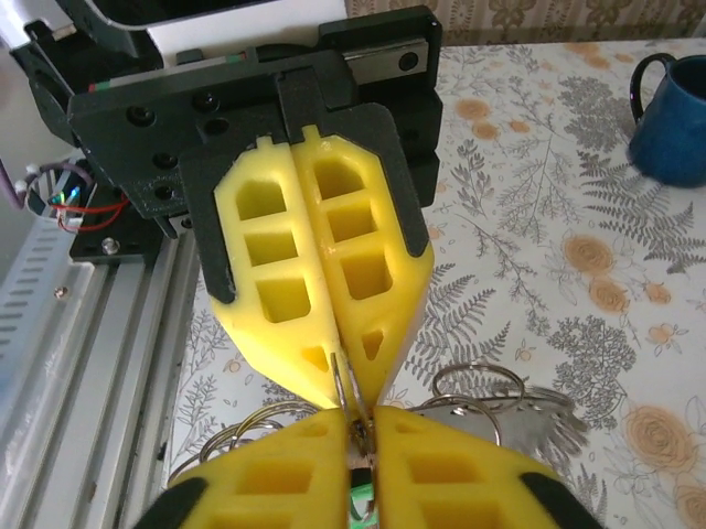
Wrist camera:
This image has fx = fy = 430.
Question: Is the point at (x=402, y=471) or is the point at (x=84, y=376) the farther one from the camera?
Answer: point at (x=84, y=376)

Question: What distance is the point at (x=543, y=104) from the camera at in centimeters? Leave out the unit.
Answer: 48.7

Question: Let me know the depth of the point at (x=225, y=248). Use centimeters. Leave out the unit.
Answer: 9.6

